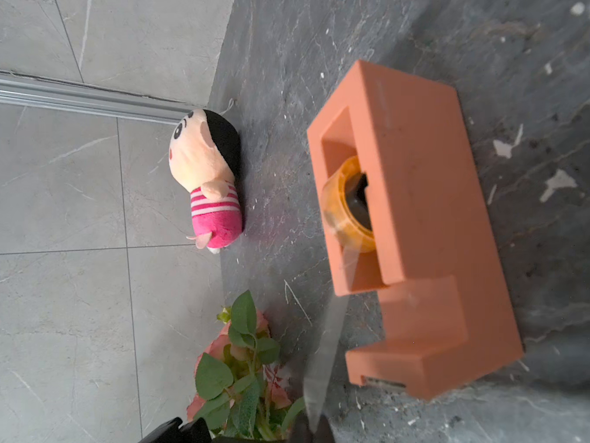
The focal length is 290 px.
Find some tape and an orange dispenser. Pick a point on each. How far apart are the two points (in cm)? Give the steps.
Tape: pixel (348, 215), depth: about 11.0 cm
Orange dispenser: pixel (425, 224), depth: about 10.4 cm
Difference across the image: about 2.7 cm
Depth difference = 11.0 - 10.4 = 0.6 cm
Total distance = sqrt(difference across the image^2 + depth difference^2) = sqrt(2.7^2 + 0.6^2) = 2.8 cm
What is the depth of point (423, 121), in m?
0.115
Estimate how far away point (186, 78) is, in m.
0.585
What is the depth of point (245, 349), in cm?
30.7
